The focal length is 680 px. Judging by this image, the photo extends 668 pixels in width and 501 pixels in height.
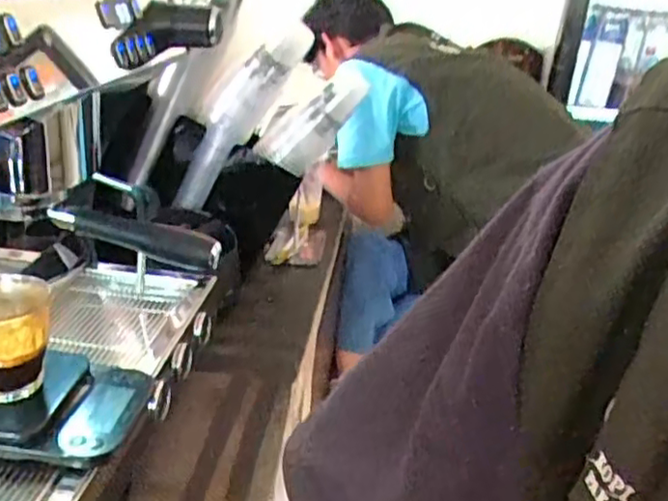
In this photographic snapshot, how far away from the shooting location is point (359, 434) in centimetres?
36.9

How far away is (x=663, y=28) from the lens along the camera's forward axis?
1.843m

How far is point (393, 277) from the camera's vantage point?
1.883 metres

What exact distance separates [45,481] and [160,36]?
17.02 inches

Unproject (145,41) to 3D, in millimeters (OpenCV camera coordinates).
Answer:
(-186, -207, 656)

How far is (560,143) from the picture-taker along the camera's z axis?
171.1cm

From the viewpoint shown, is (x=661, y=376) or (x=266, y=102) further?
(x=266, y=102)

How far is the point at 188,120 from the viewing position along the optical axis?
1.157 m

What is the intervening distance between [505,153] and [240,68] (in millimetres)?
769

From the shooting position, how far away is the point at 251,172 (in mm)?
1157

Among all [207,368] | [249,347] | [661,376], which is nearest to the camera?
[661,376]

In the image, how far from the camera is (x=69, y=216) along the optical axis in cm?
59.0

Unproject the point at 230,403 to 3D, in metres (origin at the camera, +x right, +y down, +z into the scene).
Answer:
(-0.135, 0.199, 0.878)

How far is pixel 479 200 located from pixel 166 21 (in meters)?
1.067

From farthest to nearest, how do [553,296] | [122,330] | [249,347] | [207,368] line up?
[249,347] → [207,368] → [122,330] → [553,296]

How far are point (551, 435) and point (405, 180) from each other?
1.244 meters

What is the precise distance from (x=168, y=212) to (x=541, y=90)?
39.32 inches

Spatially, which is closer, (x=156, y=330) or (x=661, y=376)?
(x=661, y=376)

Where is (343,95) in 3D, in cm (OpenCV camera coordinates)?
(1.3, -24.5, 108.0)

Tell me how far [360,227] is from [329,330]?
11.59 inches

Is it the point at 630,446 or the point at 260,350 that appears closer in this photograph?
the point at 630,446

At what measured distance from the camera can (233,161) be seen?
114.9 cm

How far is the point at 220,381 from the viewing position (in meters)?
0.906
